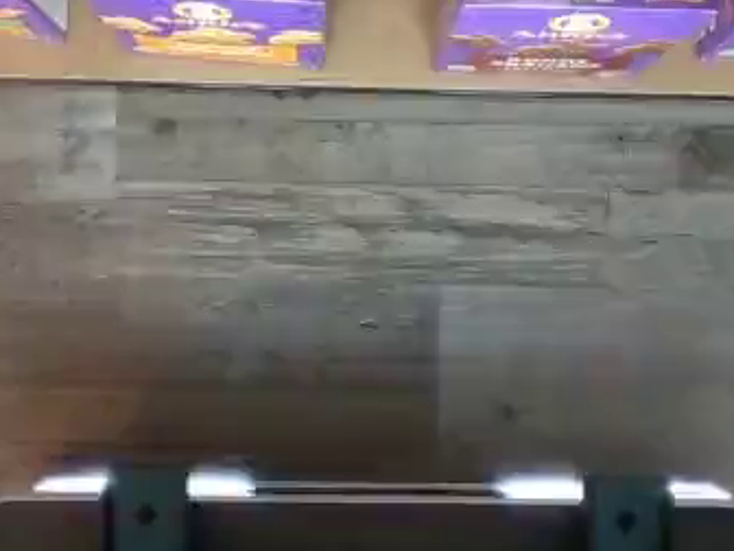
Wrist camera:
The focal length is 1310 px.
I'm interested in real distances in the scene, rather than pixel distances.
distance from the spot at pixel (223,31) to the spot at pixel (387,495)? The real-world distance between the spot at pixel (223,31) and the spot at pixel (387,495) is approximately 306 mm.
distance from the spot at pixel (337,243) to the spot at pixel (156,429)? The real-world distance between the spot at pixel (337,243) and the spot at pixel (156,429) is approximately 199 mm.
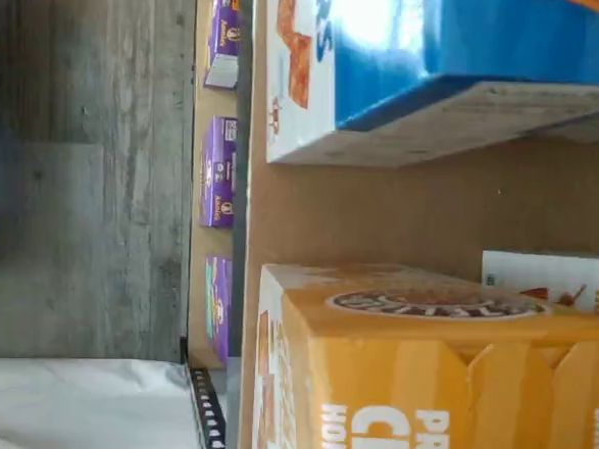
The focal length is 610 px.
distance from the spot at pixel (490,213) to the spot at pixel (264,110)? The real-world distance between the spot at pixel (490,213) and the spot at pixel (264,110) is approximately 142 mm.
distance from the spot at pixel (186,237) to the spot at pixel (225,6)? The real-world distance between the spot at pixel (186,237) and the spot at pixel (225,6) is approximately 401 mm.
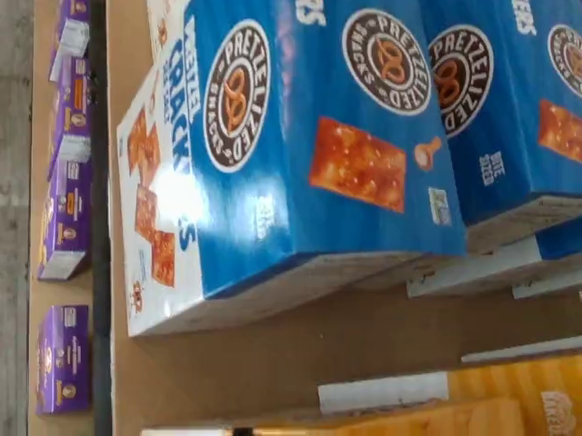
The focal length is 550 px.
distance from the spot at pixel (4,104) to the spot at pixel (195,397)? The real-world distance between the spot at pixel (4,104) and the spot at pixel (195,397) is approximately 940 mm.
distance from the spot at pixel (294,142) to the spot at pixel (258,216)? The real-world distance between the spot at pixel (294,142) and the spot at pixel (258,216) is approximately 28 mm.
